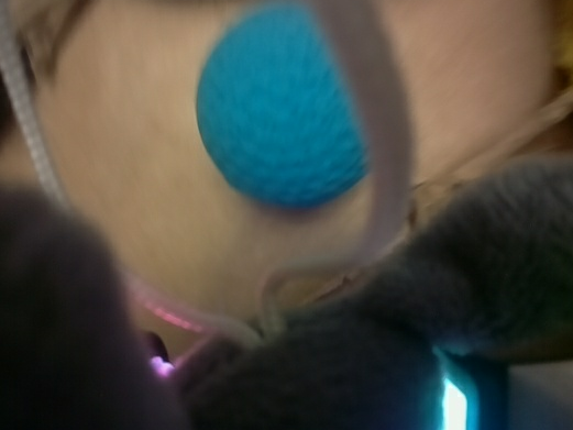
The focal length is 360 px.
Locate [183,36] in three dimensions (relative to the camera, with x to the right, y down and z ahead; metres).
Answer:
(-0.029, -0.050, 0.100)

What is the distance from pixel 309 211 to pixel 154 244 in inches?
1.92

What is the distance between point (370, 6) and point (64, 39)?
0.288 ft

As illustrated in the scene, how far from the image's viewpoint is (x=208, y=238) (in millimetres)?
108

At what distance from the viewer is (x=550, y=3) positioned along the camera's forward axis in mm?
95

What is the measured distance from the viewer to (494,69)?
0.323 ft

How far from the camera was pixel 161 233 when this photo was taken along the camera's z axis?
108 mm

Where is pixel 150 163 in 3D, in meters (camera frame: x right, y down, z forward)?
(-0.040, -0.015, 0.106)

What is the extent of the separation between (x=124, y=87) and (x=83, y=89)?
0.044 ft

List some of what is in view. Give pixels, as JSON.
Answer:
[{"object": "pale thin cord", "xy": [387, 144]}, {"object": "gray animal", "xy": [370, 397]}, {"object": "ball", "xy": [281, 106]}]

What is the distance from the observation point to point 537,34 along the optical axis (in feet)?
0.316

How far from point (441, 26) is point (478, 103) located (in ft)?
0.075

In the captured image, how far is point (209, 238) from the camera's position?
10.8 centimetres

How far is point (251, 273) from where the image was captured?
0.353ft

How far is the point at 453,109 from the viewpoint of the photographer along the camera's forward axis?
0.100m
